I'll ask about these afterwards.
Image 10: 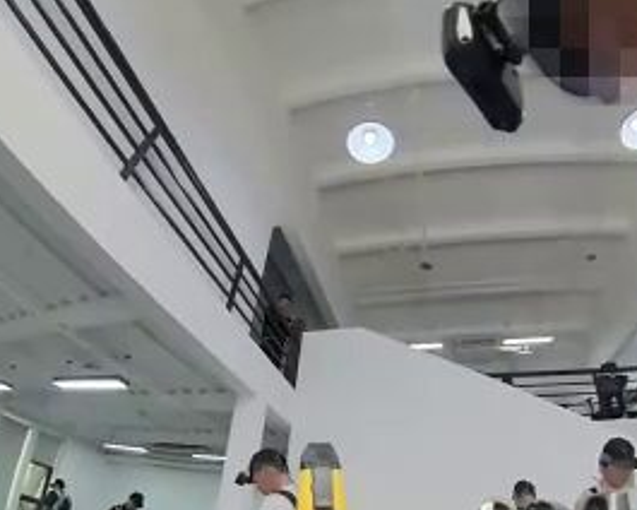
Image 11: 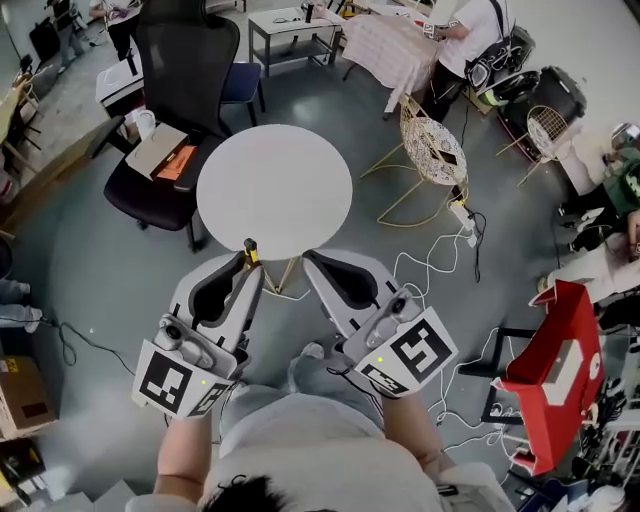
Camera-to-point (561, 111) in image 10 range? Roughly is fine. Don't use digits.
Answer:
four hundred thirty-five centimetres
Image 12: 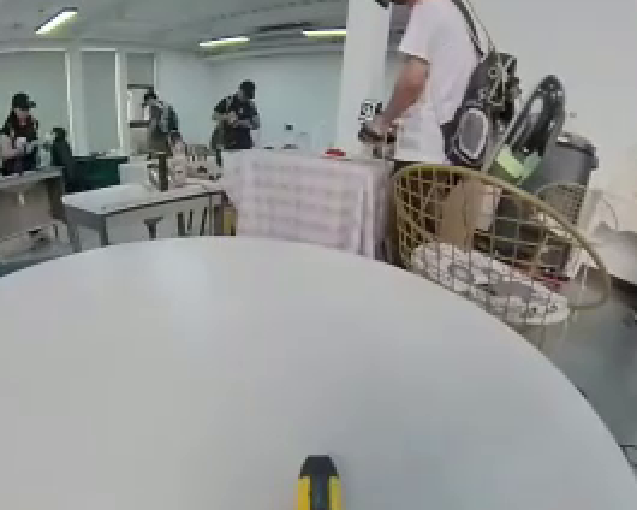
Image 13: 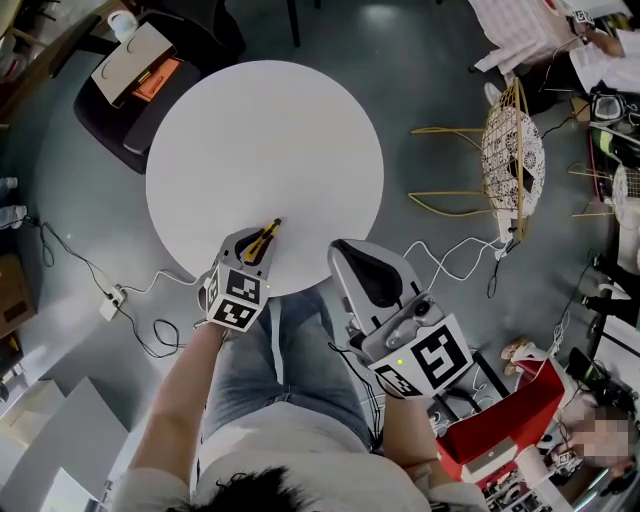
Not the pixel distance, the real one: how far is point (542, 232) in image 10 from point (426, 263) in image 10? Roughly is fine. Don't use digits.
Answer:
one hundred ninety-eight centimetres
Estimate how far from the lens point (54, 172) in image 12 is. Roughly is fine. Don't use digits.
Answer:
two hundred seventy centimetres
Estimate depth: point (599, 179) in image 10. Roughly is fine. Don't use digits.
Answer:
four hundred eighty centimetres
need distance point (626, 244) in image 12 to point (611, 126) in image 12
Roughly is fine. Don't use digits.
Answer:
ninety-five centimetres
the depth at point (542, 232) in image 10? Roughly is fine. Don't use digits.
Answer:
five hundred fifty centimetres
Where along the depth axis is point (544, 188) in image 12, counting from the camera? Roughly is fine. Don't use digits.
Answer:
two hundred twenty-nine centimetres
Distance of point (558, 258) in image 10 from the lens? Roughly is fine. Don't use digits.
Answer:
five hundred eighty-one centimetres
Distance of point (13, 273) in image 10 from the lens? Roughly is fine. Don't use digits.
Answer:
two hundred thirty-seven centimetres
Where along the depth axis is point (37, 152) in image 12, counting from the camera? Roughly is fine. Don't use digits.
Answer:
two hundred eighty-three centimetres
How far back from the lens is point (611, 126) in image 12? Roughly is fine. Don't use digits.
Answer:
two hundred forty-nine centimetres
